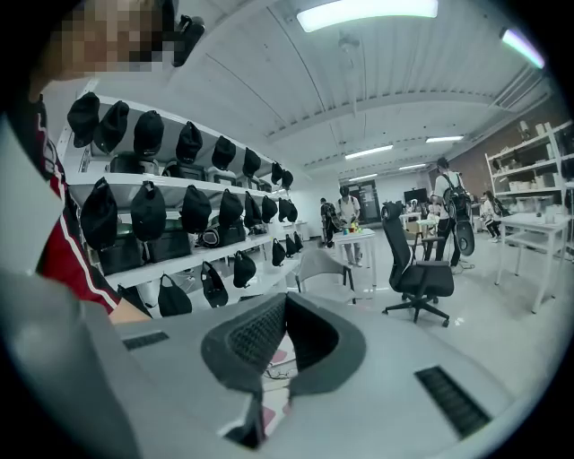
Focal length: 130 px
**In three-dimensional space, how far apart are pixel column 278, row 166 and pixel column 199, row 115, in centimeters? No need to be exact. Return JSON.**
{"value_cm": 149}

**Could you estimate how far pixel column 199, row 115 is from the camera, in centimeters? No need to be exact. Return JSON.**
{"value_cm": 140}

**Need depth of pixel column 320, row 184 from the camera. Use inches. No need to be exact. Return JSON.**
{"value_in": 182}

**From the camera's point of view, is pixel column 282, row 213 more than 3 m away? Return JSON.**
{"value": false}

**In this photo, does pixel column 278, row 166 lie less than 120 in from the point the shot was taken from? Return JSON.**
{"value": true}

